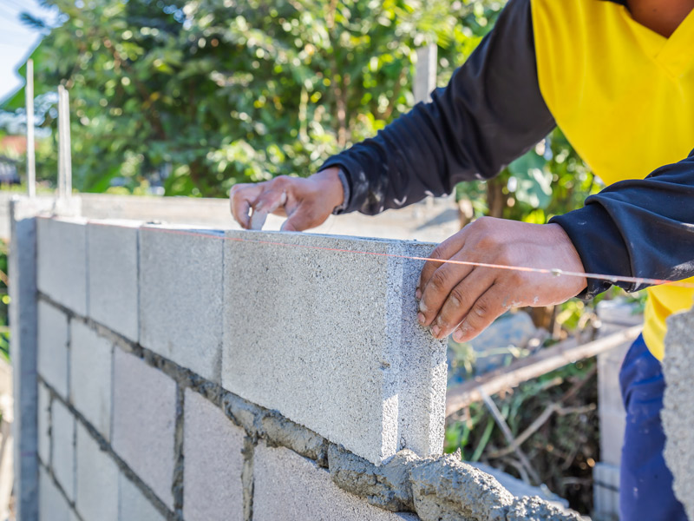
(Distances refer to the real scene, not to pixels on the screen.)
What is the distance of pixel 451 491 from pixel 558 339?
468cm

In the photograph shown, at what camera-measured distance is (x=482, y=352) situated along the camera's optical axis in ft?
15.6

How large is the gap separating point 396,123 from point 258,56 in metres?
3.63

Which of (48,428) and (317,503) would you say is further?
(48,428)

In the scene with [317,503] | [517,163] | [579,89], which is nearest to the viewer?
[317,503]

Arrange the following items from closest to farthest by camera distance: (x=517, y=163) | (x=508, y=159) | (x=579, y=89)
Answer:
(x=579, y=89), (x=508, y=159), (x=517, y=163)

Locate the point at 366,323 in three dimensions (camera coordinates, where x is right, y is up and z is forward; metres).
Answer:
(0.03, -0.11, 1.02)

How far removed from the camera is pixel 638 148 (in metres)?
1.45

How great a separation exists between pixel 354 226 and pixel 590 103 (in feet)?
6.86

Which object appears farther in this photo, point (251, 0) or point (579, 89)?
point (251, 0)

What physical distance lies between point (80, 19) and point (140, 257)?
419cm

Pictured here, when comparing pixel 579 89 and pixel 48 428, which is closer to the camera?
pixel 579 89

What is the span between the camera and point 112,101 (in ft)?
19.3

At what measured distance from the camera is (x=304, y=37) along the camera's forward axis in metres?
5.20

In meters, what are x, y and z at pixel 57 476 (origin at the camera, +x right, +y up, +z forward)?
(-1.52, -1.13, 3.02)

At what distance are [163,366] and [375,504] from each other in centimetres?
106

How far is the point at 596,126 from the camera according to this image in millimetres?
1550

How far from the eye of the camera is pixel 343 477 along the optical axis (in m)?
1.08

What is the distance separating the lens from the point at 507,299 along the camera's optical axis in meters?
0.86

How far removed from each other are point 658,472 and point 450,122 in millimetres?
1180

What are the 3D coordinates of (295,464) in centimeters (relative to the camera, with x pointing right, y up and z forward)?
(-11, -45, 126)

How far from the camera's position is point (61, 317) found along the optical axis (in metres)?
2.95

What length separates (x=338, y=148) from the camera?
17.0 ft
